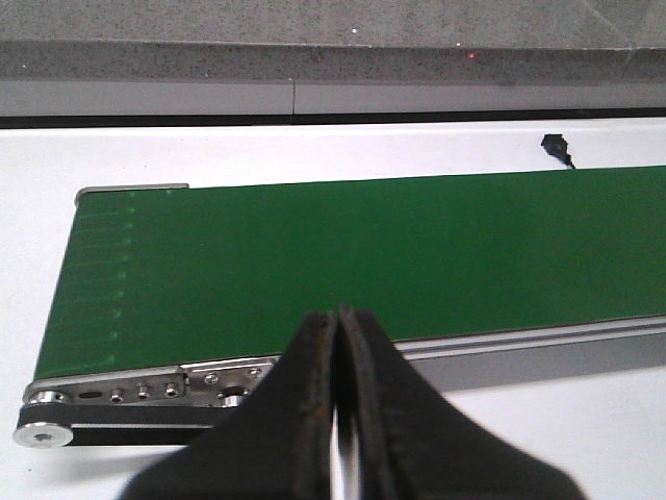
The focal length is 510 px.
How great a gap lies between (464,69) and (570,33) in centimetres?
13.5

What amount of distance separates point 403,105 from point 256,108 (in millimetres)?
169

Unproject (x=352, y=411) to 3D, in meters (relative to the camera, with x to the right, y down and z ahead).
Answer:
(0.003, 0.034, 0.094)

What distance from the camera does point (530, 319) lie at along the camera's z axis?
328 mm

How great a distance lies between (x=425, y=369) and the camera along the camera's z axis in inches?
14.84

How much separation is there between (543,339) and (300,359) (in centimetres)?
28.4

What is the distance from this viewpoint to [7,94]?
20.12 inches

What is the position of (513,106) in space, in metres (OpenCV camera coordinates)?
(0.217, -0.145, 0.620)

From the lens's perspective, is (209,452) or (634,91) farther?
(634,91)

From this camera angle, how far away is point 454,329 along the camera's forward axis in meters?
0.318

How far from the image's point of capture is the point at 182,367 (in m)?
0.284

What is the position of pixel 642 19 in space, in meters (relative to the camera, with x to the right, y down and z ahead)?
(0.381, -0.256, 0.633)

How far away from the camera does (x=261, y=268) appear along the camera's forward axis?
340 millimetres

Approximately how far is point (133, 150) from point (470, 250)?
35.3 centimetres

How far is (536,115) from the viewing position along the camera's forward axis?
63.2 cm

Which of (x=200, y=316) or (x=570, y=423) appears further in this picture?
(x=570, y=423)

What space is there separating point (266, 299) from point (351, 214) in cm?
9.9

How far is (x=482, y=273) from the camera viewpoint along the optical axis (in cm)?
35.2

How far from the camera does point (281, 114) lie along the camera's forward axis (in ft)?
1.895

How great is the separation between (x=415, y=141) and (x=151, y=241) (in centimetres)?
33.4

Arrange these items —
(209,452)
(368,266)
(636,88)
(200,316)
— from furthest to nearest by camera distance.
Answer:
(636,88) > (368,266) > (200,316) > (209,452)

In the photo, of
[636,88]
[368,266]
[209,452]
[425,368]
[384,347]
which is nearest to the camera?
[209,452]

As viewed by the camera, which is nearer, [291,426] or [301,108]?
[291,426]
